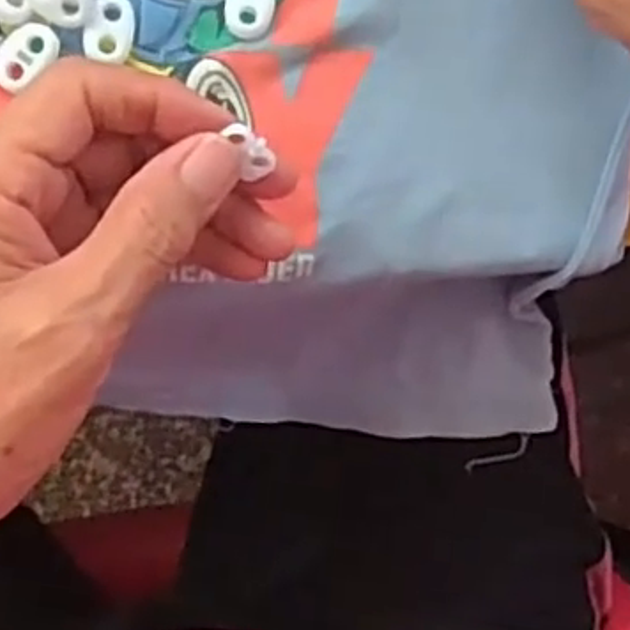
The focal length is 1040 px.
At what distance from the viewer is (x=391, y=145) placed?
327mm

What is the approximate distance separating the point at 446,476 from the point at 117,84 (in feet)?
0.750

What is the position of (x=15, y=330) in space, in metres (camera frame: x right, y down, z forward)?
(-0.070, 0.004, 0.240)

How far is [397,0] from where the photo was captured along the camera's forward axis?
0.327 m

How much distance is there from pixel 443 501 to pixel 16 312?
232mm

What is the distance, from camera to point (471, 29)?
33.3 centimetres

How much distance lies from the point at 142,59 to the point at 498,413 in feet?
0.604

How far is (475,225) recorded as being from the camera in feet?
1.098

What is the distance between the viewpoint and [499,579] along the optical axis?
433 millimetres

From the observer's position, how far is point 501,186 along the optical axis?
0.335 meters

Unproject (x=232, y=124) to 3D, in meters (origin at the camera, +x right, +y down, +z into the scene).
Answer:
(-0.022, -0.050, 0.270)

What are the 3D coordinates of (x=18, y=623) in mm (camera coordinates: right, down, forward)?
(-135, 140, 480)

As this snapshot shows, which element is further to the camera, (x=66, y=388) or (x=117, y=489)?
(x=117, y=489)

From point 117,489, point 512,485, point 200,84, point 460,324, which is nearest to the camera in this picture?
point 200,84

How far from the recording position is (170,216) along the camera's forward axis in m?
0.258

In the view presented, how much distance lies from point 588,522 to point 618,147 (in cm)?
18.2

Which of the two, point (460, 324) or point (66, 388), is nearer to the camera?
point (66, 388)

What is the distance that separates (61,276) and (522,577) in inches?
10.47

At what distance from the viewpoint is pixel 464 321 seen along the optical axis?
1.251 feet

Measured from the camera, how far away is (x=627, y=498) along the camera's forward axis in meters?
0.892

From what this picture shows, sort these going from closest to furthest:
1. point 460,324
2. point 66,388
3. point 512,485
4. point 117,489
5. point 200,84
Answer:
point 66,388 → point 200,84 → point 460,324 → point 512,485 → point 117,489

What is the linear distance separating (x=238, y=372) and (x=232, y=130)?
140mm

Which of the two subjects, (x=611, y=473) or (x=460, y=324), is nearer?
(x=460, y=324)
